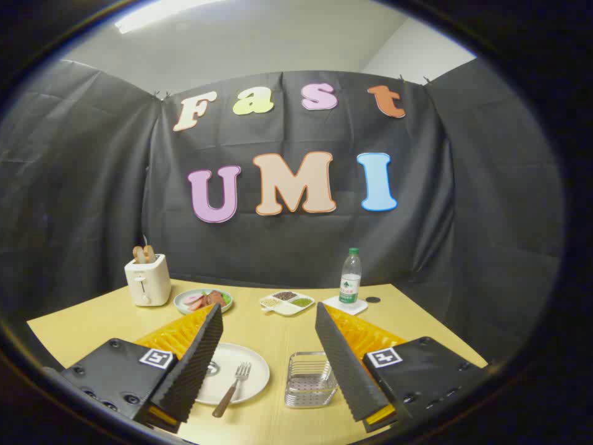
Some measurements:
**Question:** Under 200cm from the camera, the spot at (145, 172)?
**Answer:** Yes

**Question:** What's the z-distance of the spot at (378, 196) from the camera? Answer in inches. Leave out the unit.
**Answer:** 32.4

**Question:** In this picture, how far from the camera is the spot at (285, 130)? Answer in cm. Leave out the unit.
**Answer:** 86.1

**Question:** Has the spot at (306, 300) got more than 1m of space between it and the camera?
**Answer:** No

